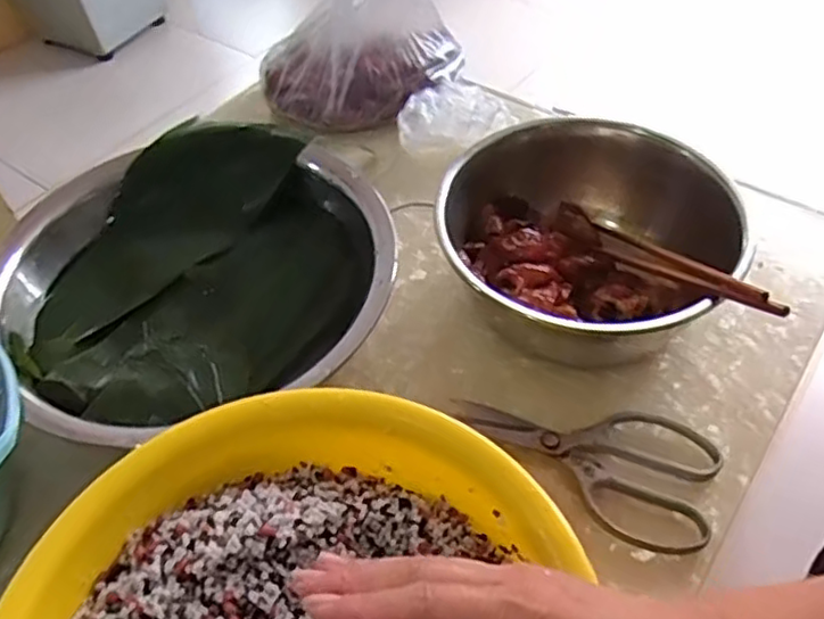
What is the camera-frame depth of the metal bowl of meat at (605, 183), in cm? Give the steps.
Edge pixels: (438, 241), (752, 241)
Physical size across the view ~ 27.2 cm
Apparent size = 752 - 438 = 314 px
Focal length ~ 710 px
Depth = focal length * physical size / apparent size = 710 * 27.2 / 314 = 61.5 cm
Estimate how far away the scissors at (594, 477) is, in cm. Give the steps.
Edge pixels: (456, 414), (722, 459)
Physical size across the view ~ 20.4 cm
Apparent size = sqrt((722 - 456)**2 + (459 - 414)**2) = 270 px
Depth = focal length * physical size / apparent size = 710 * 20.4 / 270 = 53.6 cm
